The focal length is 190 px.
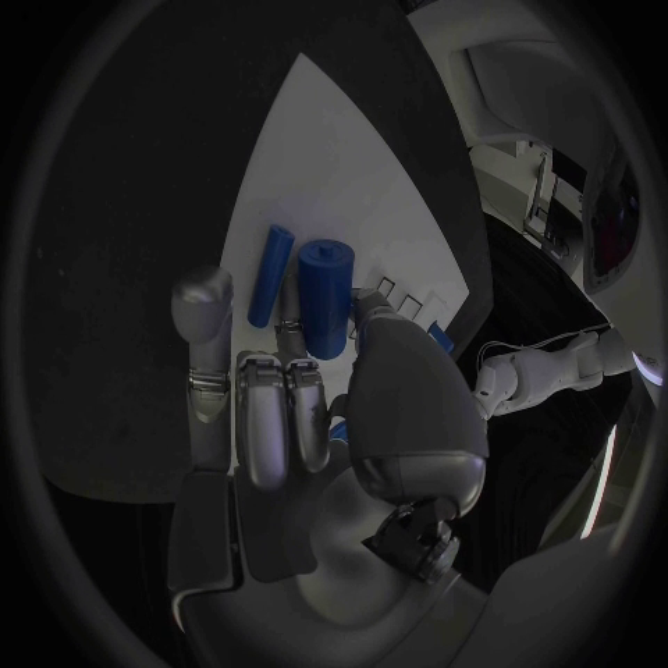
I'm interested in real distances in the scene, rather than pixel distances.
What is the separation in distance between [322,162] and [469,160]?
0.184 meters

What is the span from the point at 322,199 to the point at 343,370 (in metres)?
0.153

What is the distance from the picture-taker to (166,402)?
128 mm

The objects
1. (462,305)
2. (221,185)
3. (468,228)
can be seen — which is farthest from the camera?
(462,305)

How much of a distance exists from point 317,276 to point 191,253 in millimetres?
74

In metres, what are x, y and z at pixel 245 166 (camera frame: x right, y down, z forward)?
(-0.043, -0.069, 0.077)

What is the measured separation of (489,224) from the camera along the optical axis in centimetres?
98.9

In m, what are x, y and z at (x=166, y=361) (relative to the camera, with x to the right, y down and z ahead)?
(-0.123, 0.017, 0.109)

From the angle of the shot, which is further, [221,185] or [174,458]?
[174,458]

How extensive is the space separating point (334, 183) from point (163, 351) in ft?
0.495

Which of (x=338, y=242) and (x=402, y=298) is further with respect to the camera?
(x=402, y=298)

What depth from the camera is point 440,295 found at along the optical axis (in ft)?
0.801

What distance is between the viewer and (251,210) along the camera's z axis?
0.090m

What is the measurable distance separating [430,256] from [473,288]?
23.3 centimetres

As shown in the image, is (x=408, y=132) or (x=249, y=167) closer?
(x=249, y=167)

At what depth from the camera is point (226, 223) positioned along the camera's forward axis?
3.42 inches

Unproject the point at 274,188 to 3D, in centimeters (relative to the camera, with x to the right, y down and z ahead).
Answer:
(-3.0, -6.4, 9.0)

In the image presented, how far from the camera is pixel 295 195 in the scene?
97 mm

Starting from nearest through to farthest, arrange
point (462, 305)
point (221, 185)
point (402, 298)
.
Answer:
point (221, 185) → point (402, 298) → point (462, 305)

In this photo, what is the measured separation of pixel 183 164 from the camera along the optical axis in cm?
6.1

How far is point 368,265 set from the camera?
151 millimetres

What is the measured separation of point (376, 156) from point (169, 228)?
0.133m

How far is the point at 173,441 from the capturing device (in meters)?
0.157
